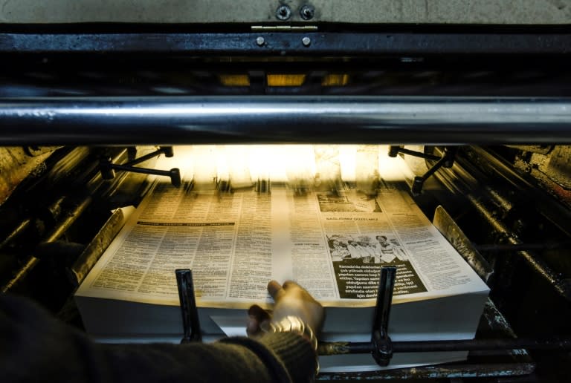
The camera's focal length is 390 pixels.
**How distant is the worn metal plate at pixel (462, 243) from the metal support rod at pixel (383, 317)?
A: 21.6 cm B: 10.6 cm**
A

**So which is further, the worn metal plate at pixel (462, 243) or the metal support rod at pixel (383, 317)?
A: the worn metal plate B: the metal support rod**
A

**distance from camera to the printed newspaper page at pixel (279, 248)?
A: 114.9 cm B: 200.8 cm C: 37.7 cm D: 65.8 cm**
D

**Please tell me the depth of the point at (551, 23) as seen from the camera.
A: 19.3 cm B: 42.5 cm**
B

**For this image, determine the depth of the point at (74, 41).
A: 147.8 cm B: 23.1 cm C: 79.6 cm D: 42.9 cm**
D

